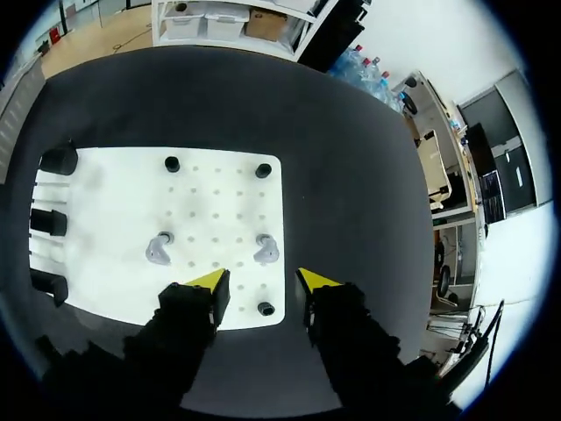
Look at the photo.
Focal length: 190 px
- sensor-to-spot at column 288, row 297 distance: 160 millimeters
- camera range to the spot at column 379, row 320: 194 millimeters
- distance camera to the spot at column 165, row 181: 138 millimeters
- camera-to-spot at column 311, row 181 distance: 194 millimeters
- direct distance the spot at column 311, row 181–the spot at column 379, row 320: 223 millimeters
- deeper object, the spot at column 188, row 170 vs the spot at column 337, row 263: The spot at column 337, row 263
